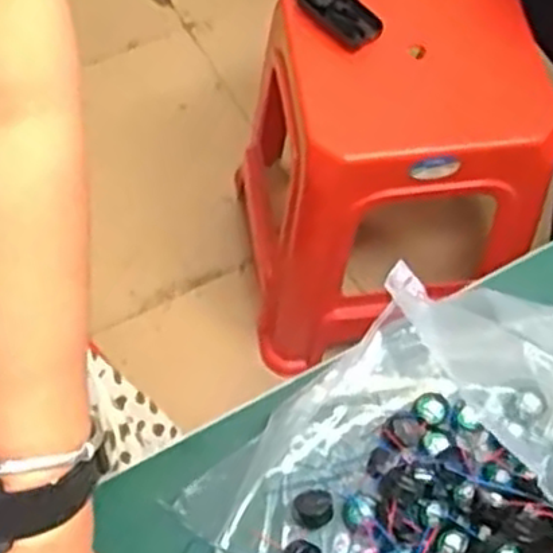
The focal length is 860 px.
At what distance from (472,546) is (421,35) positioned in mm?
720

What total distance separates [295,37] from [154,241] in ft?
1.756

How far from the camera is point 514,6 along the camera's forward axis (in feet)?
3.430

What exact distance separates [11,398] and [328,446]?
0.216 metres

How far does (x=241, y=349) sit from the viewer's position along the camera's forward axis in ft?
4.322

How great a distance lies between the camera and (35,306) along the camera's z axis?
32.1 centimetres

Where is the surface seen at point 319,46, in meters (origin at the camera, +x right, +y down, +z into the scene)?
(0.051, -0.270, 1.006)

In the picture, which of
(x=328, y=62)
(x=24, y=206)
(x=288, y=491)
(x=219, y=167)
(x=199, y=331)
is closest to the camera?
(x=24, y=206)

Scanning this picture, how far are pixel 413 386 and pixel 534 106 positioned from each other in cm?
58.8

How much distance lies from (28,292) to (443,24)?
826mm

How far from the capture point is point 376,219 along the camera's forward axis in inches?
53.27

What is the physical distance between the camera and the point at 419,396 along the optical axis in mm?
503

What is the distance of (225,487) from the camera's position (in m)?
0.460

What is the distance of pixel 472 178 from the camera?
976 mm

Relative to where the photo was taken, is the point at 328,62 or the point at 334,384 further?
the point at 328,62

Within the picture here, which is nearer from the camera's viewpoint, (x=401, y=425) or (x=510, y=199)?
(x=401, y=425)

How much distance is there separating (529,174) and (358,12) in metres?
0.273

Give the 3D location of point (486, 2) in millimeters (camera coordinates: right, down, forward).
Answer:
(255, -334, 1041)

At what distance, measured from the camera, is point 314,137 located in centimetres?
93.9

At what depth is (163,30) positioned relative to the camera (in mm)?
1722

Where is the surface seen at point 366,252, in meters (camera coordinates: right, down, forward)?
(0.147, -0.039, 1.393)

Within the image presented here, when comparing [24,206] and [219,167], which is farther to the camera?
[219,167]

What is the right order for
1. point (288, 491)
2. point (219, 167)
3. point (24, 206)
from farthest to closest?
point (219, 167)
point (288, 491)
point (24, 206)
